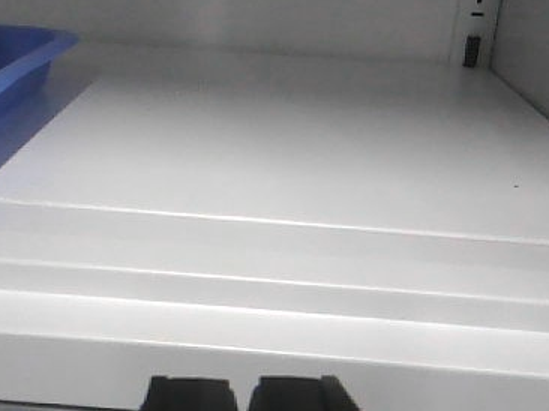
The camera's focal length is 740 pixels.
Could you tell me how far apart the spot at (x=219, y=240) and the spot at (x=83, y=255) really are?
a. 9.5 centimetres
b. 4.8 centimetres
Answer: b
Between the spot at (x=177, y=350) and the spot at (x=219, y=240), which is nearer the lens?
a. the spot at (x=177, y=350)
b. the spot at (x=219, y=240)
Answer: a
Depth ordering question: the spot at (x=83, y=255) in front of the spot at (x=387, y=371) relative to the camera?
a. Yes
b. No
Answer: b
